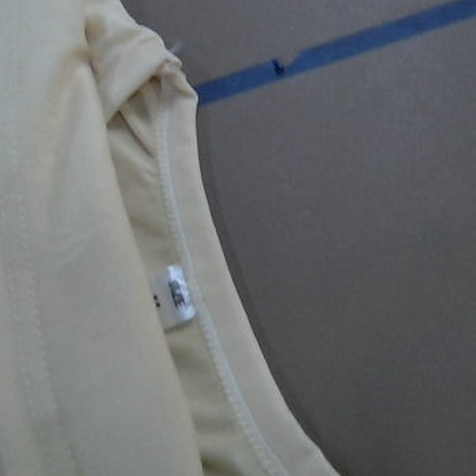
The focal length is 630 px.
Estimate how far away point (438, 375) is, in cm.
19.9
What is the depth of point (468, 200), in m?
0.220
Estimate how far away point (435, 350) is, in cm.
20.2
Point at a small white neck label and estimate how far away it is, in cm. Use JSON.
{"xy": [175, 309], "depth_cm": 21.3}
